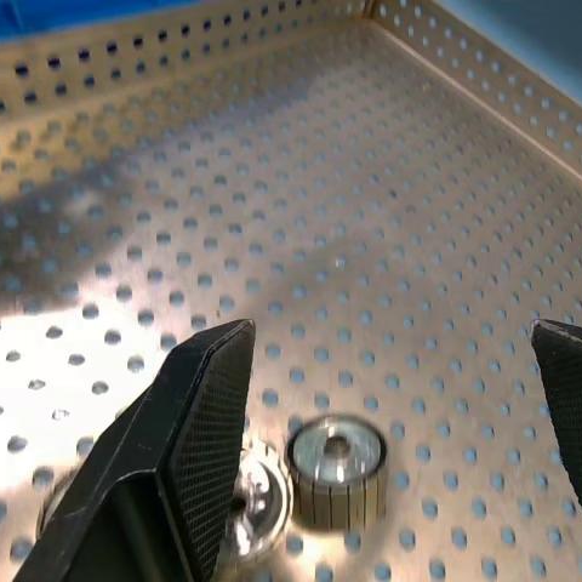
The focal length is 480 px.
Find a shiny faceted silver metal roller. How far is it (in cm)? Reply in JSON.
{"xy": [336, 455], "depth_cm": 16.2}
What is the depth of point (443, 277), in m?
0.247
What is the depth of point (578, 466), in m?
0.085
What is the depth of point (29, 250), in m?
0.196
